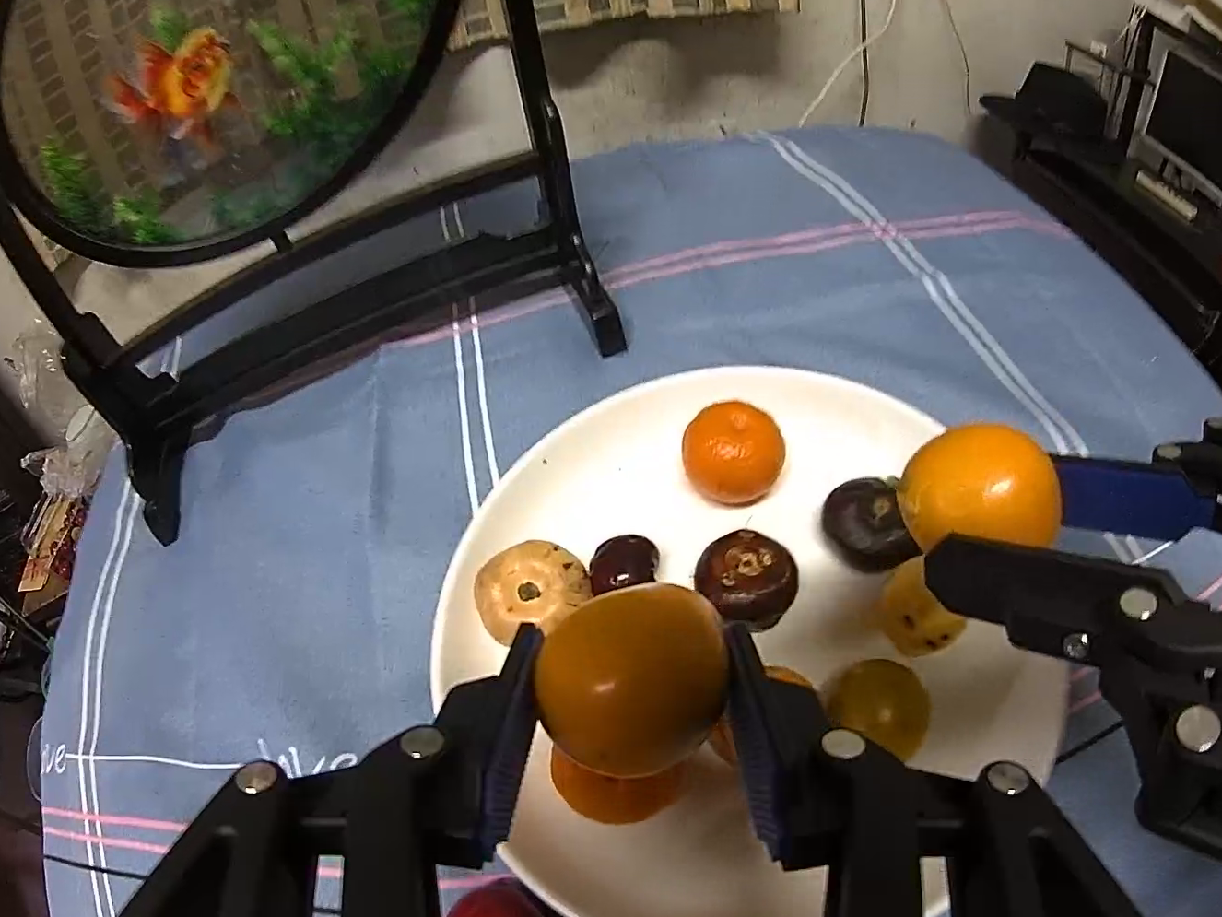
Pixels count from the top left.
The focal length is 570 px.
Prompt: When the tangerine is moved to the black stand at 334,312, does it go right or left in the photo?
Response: left

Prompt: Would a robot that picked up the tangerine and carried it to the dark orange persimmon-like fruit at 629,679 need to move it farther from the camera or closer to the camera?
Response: closer

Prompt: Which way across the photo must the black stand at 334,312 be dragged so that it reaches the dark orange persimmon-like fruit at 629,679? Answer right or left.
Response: right

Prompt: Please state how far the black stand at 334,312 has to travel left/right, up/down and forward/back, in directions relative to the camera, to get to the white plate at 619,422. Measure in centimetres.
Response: 19 cm right / 8 cm down / 6 cm back

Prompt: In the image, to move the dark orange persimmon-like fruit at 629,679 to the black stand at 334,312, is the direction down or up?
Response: up

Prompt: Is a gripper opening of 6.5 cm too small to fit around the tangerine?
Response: no

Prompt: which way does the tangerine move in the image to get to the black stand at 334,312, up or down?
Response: up

